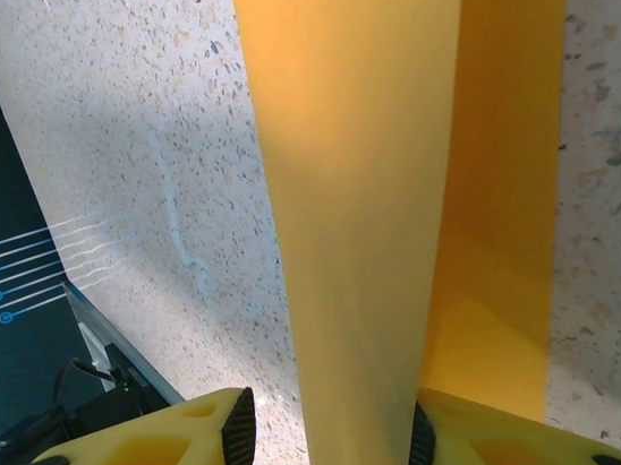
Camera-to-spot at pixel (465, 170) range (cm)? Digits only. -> 10
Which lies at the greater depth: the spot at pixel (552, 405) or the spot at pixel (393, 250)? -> spot at pixel (393, 250)
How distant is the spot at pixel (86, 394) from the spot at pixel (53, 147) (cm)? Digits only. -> 31
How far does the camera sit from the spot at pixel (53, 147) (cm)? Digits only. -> 41
